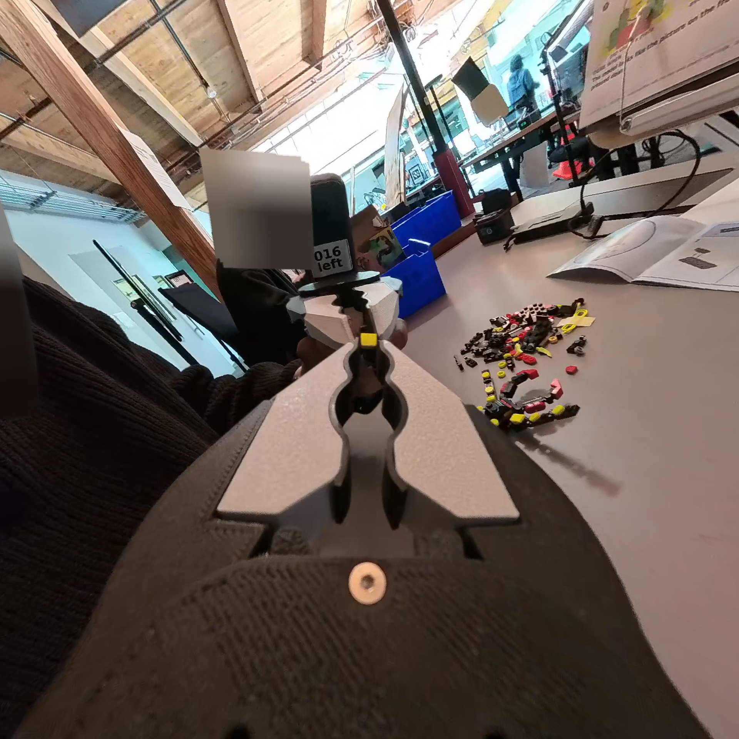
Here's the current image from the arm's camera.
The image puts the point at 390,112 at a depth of 1.35 m.
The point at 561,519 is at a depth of 0.06 m.
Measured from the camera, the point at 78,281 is 3.64 m away.
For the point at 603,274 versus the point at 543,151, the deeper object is the point at 543,151.
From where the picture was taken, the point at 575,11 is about 1.52 m away.
